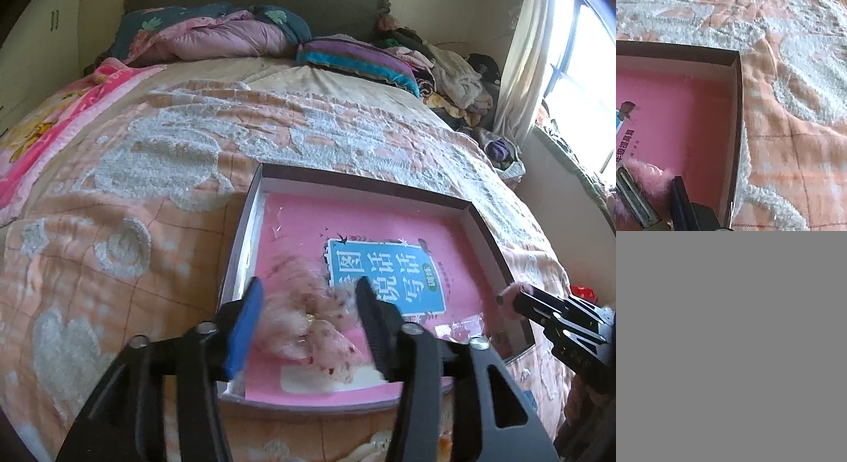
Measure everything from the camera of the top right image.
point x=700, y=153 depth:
21 cm
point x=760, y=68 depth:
30 cm
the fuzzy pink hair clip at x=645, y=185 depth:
11 cm
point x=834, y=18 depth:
44 cm
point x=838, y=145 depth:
23 cm
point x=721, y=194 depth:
18 cm
